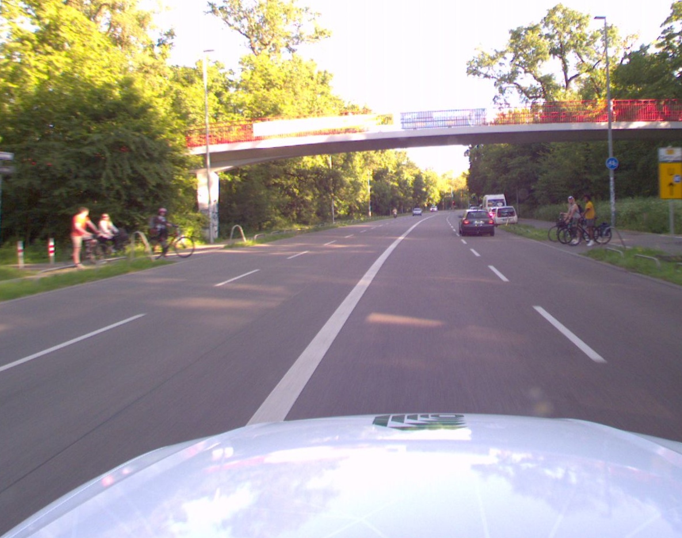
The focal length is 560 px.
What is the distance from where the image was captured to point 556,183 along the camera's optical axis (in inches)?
1590

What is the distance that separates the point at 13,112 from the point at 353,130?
1593cm

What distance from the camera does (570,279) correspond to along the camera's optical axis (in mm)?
11084

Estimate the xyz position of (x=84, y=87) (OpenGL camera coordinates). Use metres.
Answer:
(-11.51, 8.38, -26.58)

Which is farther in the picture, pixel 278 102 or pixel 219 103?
pixel 219 103

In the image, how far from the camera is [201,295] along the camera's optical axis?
35.1ft

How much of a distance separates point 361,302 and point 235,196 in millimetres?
33181

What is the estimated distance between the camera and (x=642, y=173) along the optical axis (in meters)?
49.2

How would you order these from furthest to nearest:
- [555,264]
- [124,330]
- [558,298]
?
1. [555,264]
2. [558,298]
3. [124,330]

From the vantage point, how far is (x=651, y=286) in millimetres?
9730

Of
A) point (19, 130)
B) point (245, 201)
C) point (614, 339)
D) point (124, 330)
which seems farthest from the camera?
point (245, 201)

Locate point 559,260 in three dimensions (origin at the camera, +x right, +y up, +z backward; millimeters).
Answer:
(6227, 249, -15072)

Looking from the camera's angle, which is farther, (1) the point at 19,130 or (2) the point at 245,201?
(2) the point at 245,201

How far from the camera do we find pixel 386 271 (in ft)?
44.5

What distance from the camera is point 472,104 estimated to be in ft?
99.1

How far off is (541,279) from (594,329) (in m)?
4.66

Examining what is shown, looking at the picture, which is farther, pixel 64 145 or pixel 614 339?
pixel 64 145

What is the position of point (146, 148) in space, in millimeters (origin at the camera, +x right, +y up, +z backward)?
(-8051, 5192, -24632)

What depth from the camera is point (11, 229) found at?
2827 cm

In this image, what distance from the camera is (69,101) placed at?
1001 inches

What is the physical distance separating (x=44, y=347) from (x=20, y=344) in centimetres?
40

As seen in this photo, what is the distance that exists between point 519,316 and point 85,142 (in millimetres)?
25377

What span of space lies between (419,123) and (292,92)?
18740 mm
